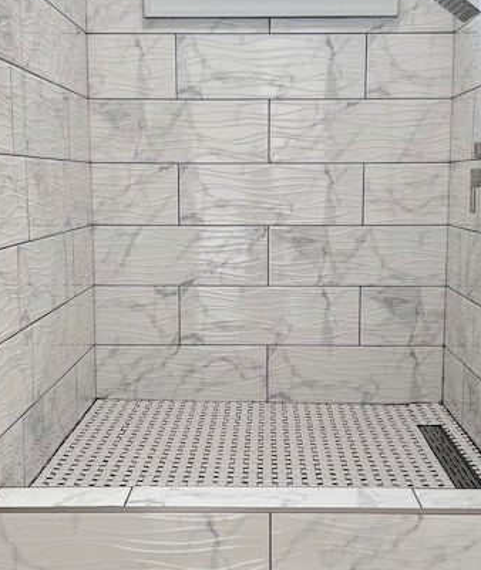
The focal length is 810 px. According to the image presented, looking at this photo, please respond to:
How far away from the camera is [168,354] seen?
103 inches

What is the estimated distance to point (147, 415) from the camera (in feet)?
8.06

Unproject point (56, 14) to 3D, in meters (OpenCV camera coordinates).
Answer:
(-0.48, -0.71, 2.13)

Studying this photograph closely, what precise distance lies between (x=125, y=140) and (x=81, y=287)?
0.48 m

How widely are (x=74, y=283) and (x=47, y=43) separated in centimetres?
68

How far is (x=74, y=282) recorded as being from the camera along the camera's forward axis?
92.7 inches

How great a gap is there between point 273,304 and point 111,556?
3.73 ft

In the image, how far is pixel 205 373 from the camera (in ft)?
8.62

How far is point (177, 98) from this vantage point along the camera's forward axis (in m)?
2.50

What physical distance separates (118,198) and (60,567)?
1242 mm

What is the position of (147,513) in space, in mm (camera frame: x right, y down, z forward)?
(-186, 457, 1621)

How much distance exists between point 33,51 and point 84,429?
1.05 meters

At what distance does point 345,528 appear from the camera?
63.6 inches

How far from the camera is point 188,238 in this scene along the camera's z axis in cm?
256

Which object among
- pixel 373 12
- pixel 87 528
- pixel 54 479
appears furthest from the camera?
pixel 373 12

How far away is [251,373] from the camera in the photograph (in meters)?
2.63

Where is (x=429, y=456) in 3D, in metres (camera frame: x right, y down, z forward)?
(0.49, 0.45, 2.09)

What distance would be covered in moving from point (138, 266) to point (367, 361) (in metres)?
0.80

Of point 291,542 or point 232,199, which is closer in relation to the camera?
point 291,542

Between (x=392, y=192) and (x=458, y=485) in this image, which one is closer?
(x=458, y=485)

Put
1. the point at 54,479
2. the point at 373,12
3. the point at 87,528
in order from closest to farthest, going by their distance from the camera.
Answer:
the point at 87,528 → the point at 54,479 → the point at 373,12

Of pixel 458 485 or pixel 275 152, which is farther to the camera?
pixel 275 152

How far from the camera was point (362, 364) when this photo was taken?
2614 mm
